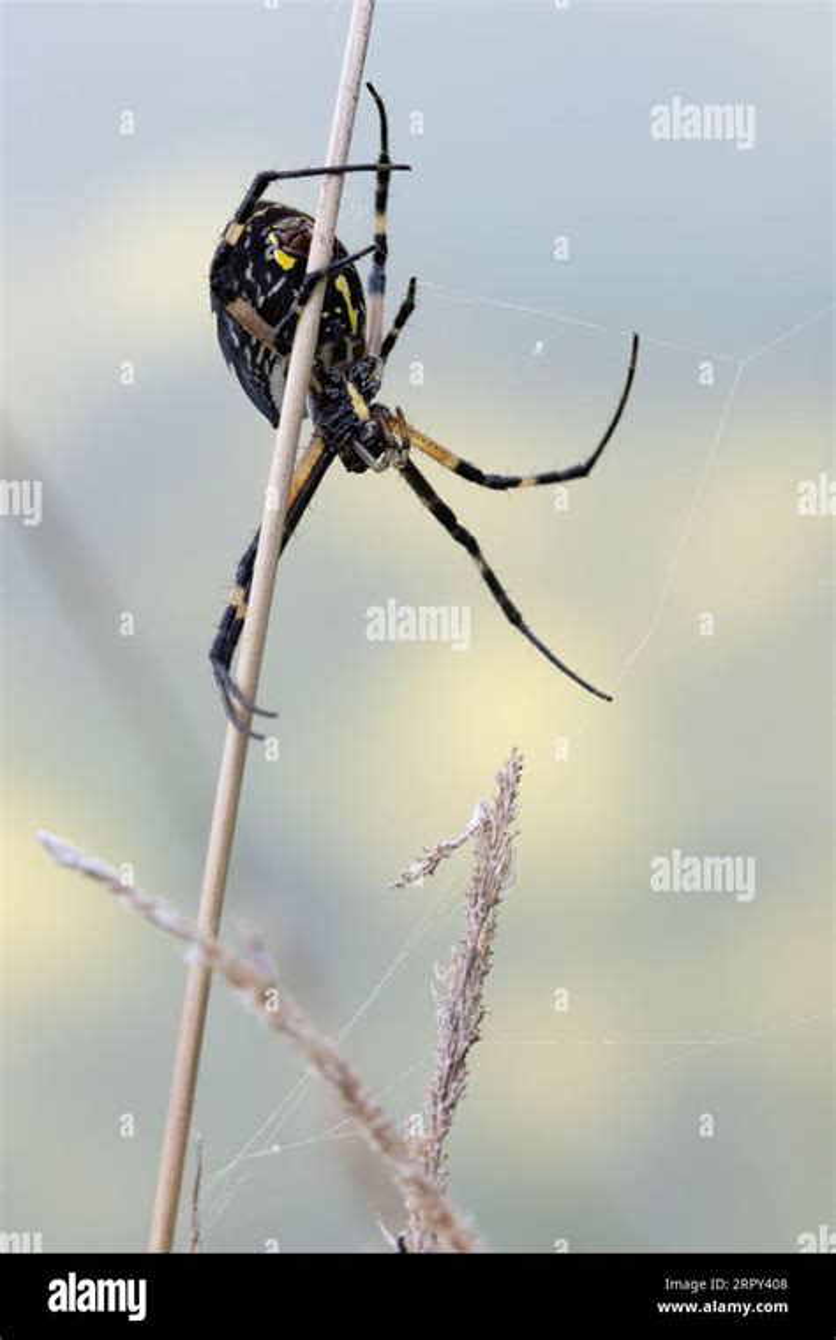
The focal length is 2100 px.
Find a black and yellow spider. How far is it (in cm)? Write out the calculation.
Pixel: (337, 381)
Endpoints: (268, 175), (586, 688)
Apparent size = √((586 − 268)² + (688 − 175)²) = 604 px
Real size ≈ 5.0 cm
Depth = focal length × real size / apparent size = 2100 × 5.0 / 604 = 17.4 cm
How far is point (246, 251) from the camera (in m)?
0.165
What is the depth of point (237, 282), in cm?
16.4
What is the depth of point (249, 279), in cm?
16.5
